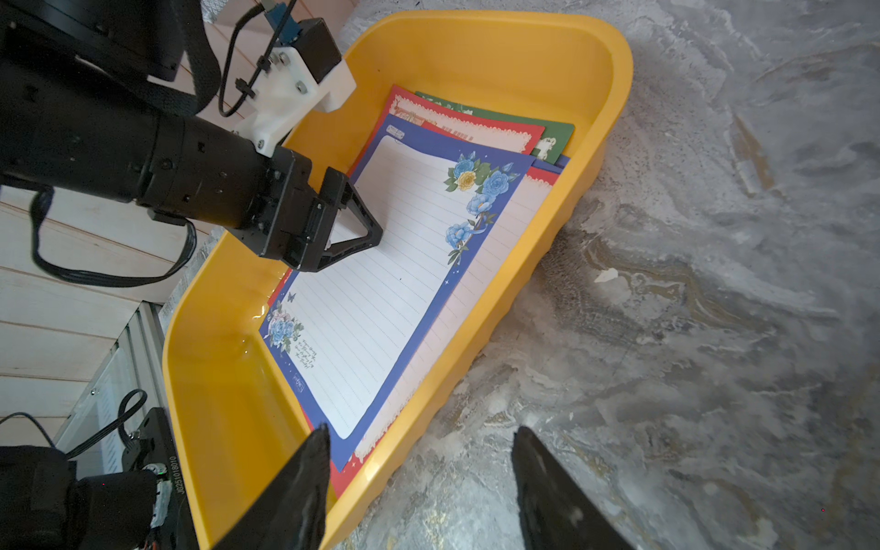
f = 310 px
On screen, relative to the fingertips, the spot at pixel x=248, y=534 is lower.
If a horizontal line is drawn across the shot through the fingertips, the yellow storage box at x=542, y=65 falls above it.
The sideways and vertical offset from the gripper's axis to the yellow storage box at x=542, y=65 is 7.6 cm to the right and 11.0 cm up.
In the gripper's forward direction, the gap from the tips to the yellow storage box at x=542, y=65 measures 17.4 cm.
